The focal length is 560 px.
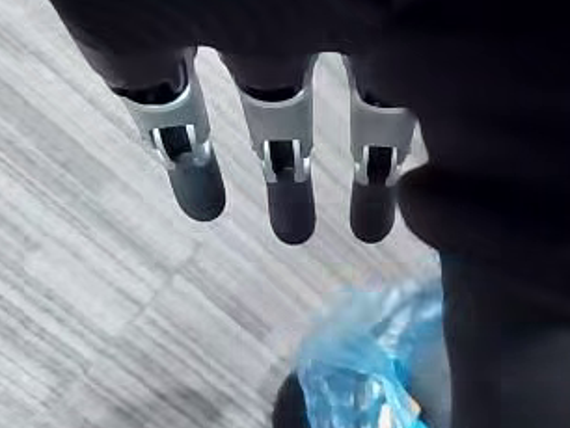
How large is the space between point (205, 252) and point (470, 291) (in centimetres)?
58.6

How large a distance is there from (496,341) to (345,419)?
36.5cm

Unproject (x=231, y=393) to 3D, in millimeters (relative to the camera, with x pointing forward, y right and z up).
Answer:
(592, -57, -189)

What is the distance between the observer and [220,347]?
60.6 cm

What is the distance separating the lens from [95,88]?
2.161 feet

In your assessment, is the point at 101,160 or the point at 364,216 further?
the point at 101,160

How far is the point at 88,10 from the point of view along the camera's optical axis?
0.089 meters

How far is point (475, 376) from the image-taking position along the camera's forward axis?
0.061 m

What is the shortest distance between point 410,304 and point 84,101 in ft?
1.352

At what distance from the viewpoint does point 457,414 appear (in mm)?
68

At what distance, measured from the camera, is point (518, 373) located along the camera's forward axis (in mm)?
57

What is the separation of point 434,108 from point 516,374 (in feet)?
0.098

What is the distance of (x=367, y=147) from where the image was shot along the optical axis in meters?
0.151

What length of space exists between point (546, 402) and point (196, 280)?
1.908 feet

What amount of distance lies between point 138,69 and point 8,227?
0.534 metres

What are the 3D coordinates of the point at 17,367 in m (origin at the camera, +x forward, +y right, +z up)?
(0.553, -0.239, -0.143)

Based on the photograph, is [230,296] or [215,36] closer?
[215,36]

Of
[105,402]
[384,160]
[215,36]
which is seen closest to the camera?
[215,36]

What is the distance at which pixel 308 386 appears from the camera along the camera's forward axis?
1.432 feet

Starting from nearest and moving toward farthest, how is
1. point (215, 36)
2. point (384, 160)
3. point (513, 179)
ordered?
point (513, 179) < point (215, 36) < point (384, 160)

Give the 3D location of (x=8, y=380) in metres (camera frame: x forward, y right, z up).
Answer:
(0.548, -0.245, -0.153)

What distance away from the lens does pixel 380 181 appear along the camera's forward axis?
16.0 cm
